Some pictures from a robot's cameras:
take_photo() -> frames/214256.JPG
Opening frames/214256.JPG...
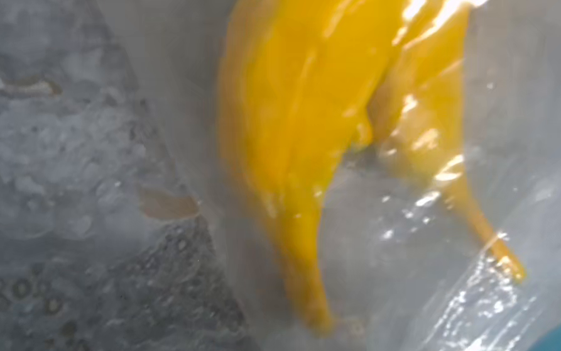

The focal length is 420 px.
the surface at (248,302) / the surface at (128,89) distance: 60 mm.
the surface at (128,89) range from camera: 115 mm.
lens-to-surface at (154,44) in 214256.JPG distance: 117 mm.
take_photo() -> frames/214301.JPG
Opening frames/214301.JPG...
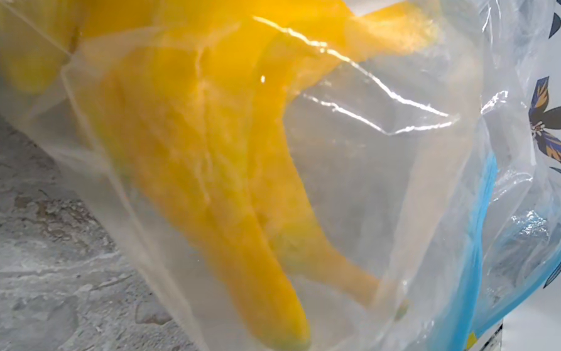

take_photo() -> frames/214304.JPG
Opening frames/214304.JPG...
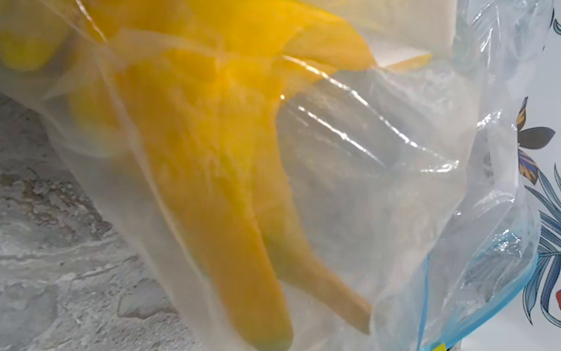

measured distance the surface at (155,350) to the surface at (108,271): 47 mm.
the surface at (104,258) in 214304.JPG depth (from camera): 177 mm.
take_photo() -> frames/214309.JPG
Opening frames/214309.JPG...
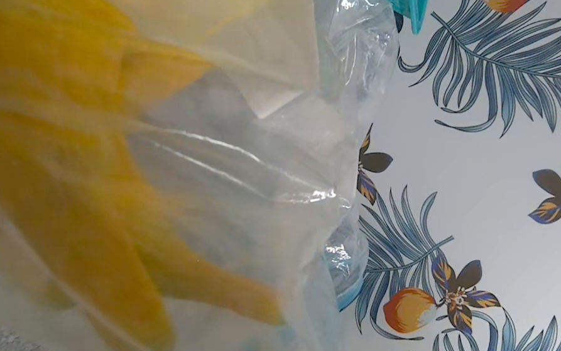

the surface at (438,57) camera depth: 695 mm.
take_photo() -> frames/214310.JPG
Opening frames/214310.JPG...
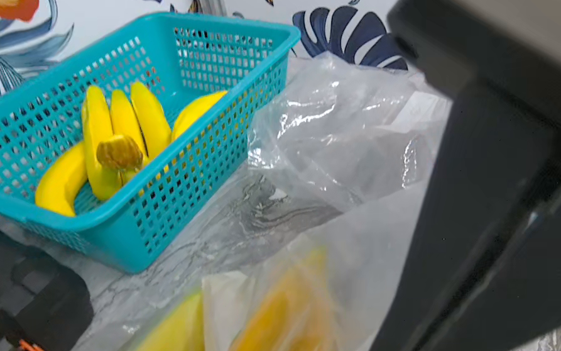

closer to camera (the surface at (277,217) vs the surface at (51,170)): The surface at (277,217).
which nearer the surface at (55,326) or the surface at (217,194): The surface at (55,326).
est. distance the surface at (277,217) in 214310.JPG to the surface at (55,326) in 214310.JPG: 211 mm.
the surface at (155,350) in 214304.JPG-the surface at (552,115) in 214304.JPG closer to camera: The surface at (155,350) in 214304.JPG.
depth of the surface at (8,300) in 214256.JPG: 104 mm.
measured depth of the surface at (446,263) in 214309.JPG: 671 mm.
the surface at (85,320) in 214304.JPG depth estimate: 174 mm.
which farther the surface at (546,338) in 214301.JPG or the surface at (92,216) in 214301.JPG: The surface at (546,338) in 214301.JPG.
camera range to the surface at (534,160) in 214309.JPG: 628 mm.
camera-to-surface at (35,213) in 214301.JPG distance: 167 mm.
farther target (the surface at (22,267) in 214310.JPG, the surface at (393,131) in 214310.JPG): The surface at (393,131) in 214310.JPG.
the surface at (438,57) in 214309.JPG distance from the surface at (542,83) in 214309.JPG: 169 mm.
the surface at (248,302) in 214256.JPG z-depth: 117 mm.
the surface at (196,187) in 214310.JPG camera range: 452 mm.
